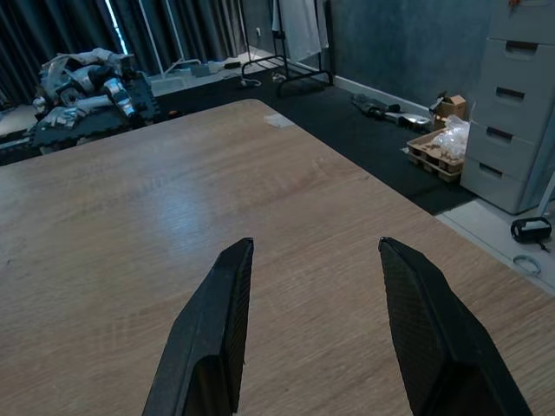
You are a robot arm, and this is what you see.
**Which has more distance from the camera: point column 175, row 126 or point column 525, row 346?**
point column 175, row 126

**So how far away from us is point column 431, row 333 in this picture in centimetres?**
7.1

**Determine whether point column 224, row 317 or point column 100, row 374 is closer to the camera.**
point column 224, row 317

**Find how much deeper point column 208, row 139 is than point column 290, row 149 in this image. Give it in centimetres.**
6.2

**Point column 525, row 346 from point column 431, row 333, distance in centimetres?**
14.5

